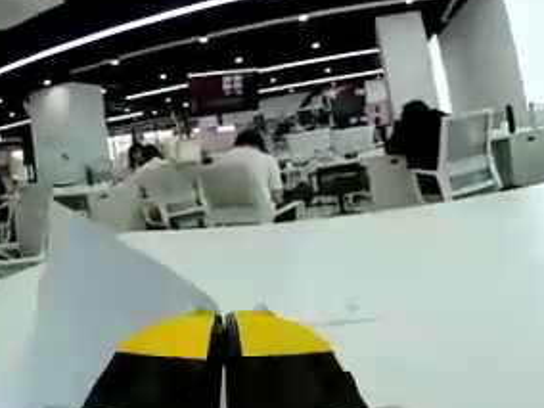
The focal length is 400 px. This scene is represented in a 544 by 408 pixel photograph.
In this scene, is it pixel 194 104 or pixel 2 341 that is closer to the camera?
pixel 2 341

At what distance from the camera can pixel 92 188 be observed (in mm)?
3755

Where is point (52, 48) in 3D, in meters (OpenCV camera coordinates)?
(-2.649, -1.817, 4.095)

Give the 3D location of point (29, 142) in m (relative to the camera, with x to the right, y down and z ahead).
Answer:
(-3.076, -0.689, 4.441)

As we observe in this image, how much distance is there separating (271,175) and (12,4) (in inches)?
103.90

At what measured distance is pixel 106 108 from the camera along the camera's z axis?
4.736 meters

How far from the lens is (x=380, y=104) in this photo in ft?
17.699

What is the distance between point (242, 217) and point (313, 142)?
1.478m

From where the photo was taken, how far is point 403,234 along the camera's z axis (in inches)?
30.26

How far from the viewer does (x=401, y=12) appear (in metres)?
5.173

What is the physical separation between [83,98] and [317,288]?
16.168 feet

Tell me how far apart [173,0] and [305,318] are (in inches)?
170.41

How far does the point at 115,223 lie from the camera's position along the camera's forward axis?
3.543 metres

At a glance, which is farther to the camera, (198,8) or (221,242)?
(198,8)

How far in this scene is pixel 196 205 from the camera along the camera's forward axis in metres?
3.805

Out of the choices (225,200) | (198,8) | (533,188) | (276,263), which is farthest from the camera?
(198,8)

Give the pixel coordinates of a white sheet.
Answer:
(98, 299)

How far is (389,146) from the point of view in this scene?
2937 mm
